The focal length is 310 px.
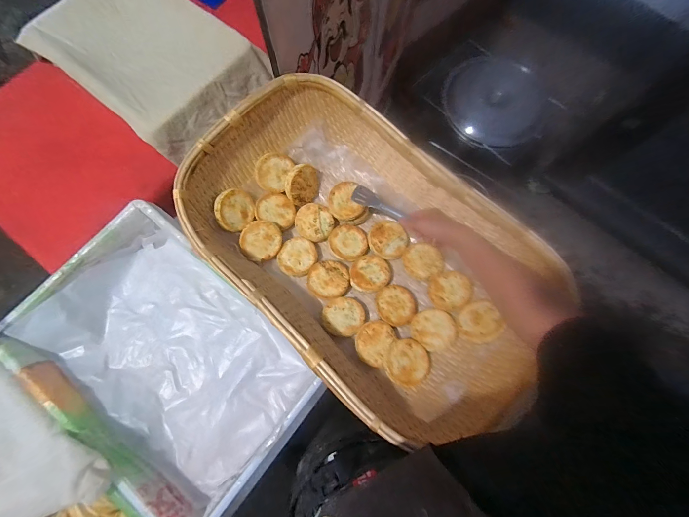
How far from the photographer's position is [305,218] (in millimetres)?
778

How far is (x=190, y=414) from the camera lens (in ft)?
2.253

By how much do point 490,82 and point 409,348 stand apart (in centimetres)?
137.7

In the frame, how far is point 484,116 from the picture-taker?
153.7 cm

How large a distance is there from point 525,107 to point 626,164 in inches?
19.66

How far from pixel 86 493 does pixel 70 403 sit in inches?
7.12

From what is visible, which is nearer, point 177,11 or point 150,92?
point 150,92

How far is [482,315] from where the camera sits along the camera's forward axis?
2.228ft

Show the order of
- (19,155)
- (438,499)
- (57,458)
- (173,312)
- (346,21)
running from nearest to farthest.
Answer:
(438,499), (57,458), (173,312), (346,21), (19,155)

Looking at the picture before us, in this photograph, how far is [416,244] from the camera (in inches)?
30.53

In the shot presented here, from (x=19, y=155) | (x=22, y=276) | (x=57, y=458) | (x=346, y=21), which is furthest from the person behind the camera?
(x=22, y=276)

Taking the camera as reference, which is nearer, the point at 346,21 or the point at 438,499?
the point at 438,499

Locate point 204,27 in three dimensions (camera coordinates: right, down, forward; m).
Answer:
(-0.461, -0.759, 1.010)

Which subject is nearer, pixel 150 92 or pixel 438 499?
pixel 438 499

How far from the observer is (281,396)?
701 mm

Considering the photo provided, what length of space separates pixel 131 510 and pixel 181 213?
1.807 feet

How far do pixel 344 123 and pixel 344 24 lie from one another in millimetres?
296

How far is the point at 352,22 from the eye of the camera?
2.804 ft

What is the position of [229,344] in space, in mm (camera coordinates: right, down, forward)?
(-273, 205, 731)

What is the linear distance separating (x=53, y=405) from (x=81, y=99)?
3.200 feet

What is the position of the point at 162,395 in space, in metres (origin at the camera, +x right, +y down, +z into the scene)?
(-0.410, 0.308, 0.692)

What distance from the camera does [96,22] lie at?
3.355ft

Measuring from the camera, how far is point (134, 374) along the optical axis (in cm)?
70.7
